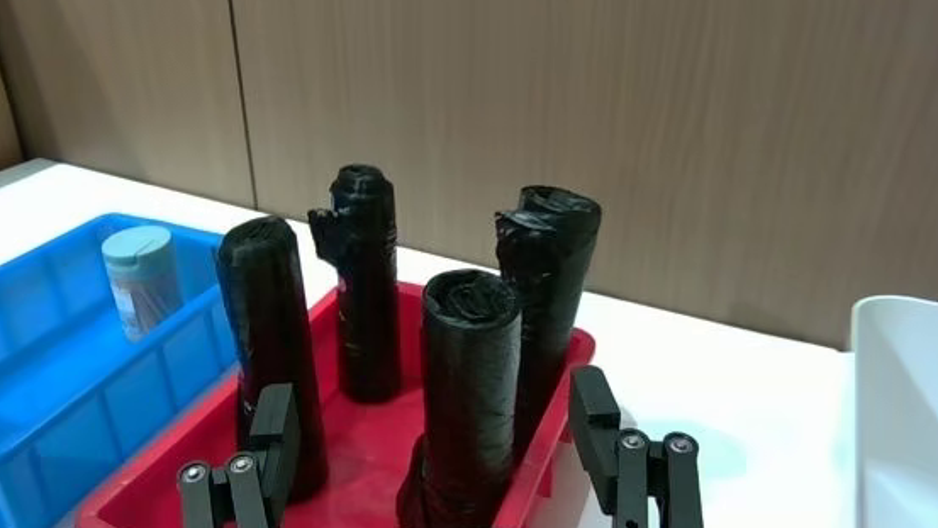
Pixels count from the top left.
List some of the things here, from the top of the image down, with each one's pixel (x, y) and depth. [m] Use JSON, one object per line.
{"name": "black wrapped cylinder", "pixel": [358, 235], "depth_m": 0.403}
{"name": "black wrapped cylinder", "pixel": [545, 247], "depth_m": 0.356}
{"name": "small jar", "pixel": [139, 260], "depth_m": 0.484}
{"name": "black wrapped cylinder", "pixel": [258, 270], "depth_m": 0.321}

